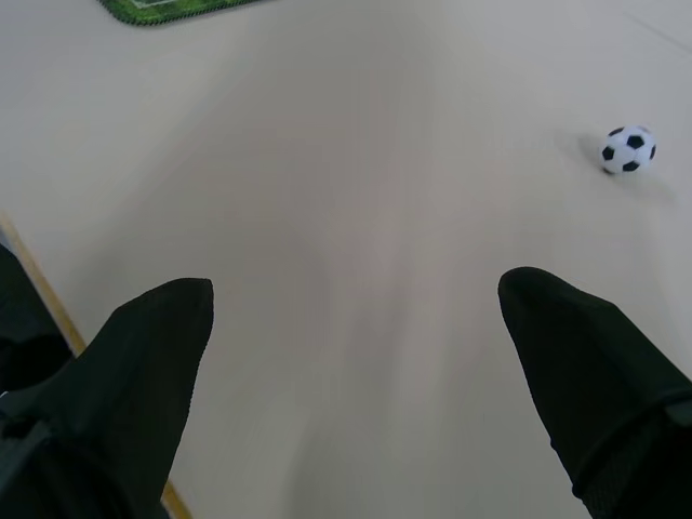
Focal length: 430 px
[request] Work out how far the spot at column 62, row 321 is from the camera's viewpoint. Tell me briefly.
[reply] Approximately 132 millimeters.
[request] Say which is nearer to the lens: the spot at column 393, row 492 or the spot at column 585, row 363. Answer in a sentence.
[reply] It looks like the spot at column 585, row 363 is nearer.
[request] How far does the camera sit from the spot at column 305, row 411? Tell me briefly.
[reply] Around 132 millimeters.
[request] What's the distance between the spot at column 585, row 363 and the spot at column 62, row 321? Answer in a sentence.
[reply] I'd say 142 millimeters.
[request] What is the distance between the camera and the spot at column 157, row 471? Tell me briefly.
[reply] Somewhere near 69 millimeters.
[request] Estimate how far the spot at column 305, row 411 lies from the spot at column 393, row 492 in the physical scene. Tell me briefly.
[reply] Around 34 millimeters.
